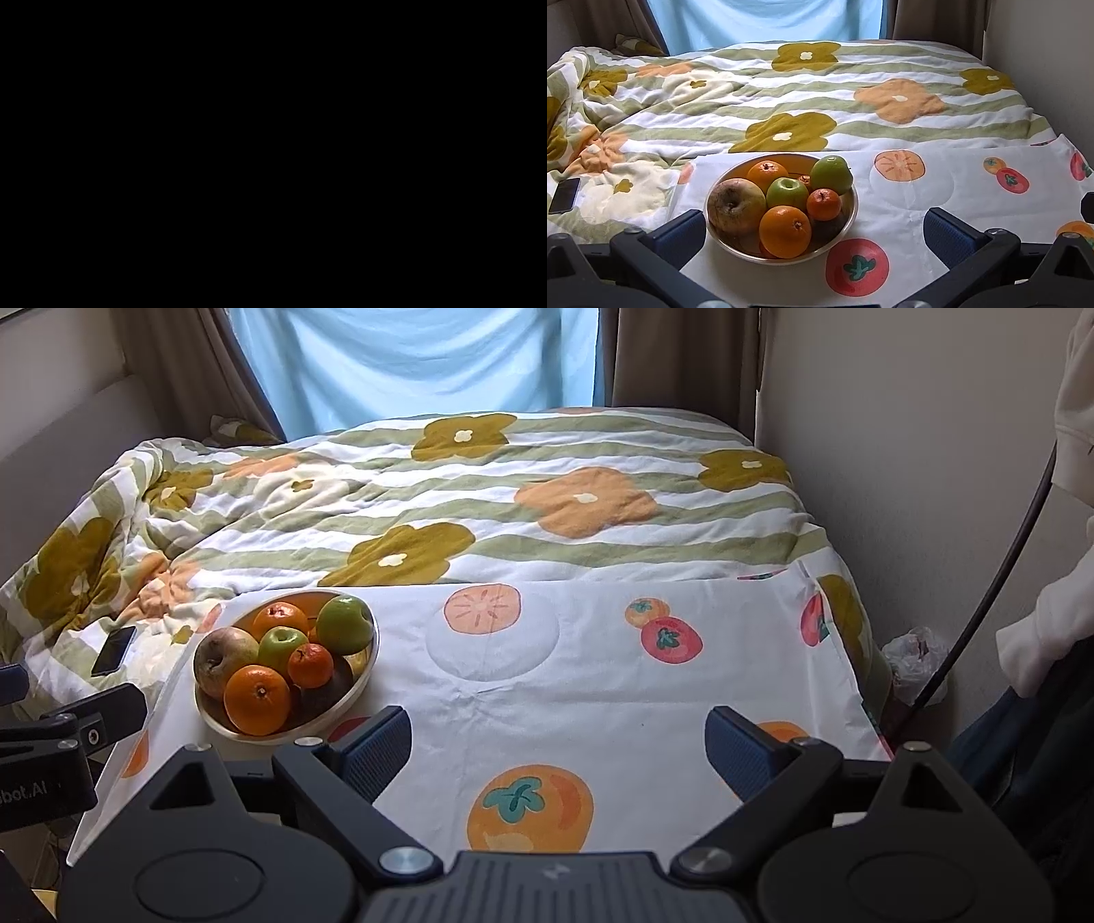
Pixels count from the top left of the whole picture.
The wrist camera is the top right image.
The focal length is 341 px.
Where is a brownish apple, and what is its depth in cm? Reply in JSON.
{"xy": [736, 205], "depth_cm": 38.7}
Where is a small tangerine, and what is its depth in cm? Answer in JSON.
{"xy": [823, 204], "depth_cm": 37.4}
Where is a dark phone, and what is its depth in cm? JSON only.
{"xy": [566, 195], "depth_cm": 71.7}
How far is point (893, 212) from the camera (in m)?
0.450
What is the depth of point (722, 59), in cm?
134.6
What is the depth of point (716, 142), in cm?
92.1
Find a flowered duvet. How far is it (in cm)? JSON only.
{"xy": [775, 102], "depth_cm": 108.8}
